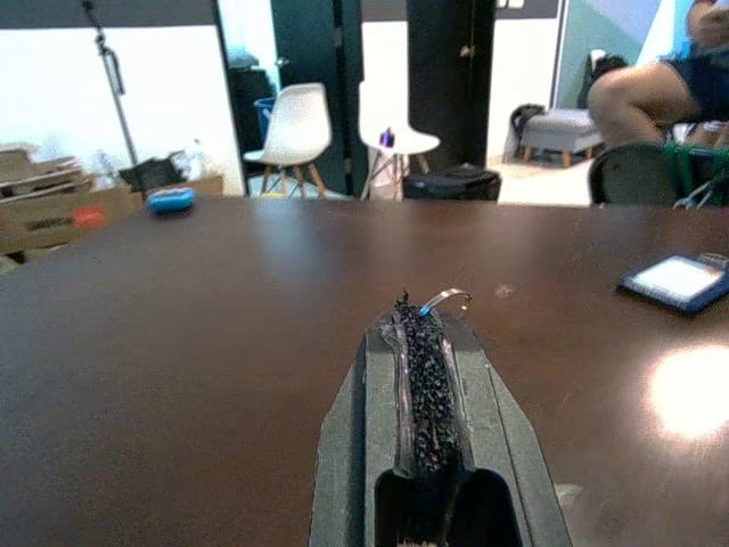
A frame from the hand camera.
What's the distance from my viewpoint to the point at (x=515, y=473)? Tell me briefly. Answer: The camera sees the point at (x=515, y=473) at a depth of 6.6 cm.
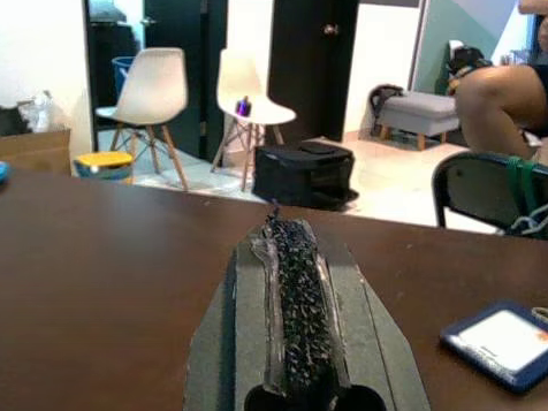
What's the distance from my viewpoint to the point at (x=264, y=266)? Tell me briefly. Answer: The camera sees the point at (x=264, y=266) at a depth of 8.4 cm.
